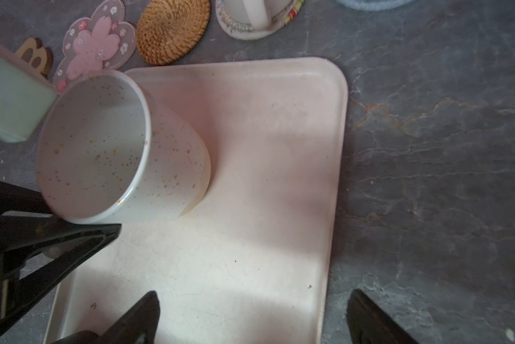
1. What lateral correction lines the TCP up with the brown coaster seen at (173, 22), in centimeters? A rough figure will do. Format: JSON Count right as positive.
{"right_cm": -9}
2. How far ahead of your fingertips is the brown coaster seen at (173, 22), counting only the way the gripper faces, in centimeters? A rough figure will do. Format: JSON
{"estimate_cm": 25}
